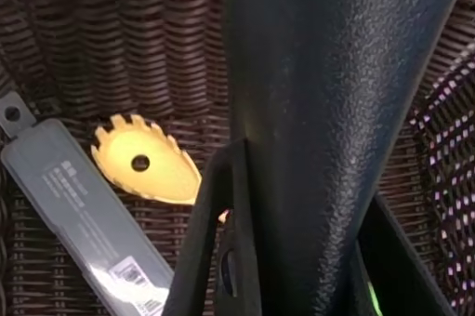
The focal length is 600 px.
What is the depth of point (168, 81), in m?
0.31
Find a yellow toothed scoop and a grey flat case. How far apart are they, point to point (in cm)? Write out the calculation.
Yellow toothed scoop: pixel (143, 160), depth ~ 32.0 cm
Grey flat case: pixel (75, 219), depth ~ 29.6 cm
Gap in the image plane ~ 4.3 cm
Depth gap = 32.0 - 29.6 = 2.4 cm
Distance = sqrt(gap in the image plane**2 + depth gap**2) = sqrt(4.3**2 + 2.4**2) = 4.9 cm
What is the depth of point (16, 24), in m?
0.26
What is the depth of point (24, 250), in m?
0.31
